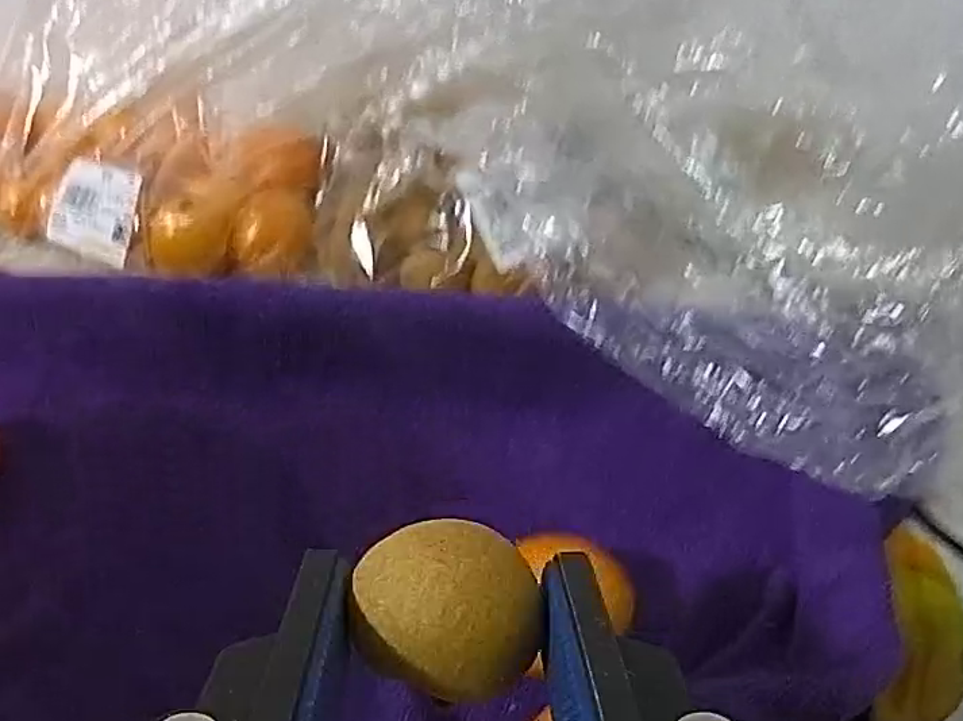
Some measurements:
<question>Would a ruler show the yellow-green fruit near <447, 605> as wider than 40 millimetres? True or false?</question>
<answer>False</answer>
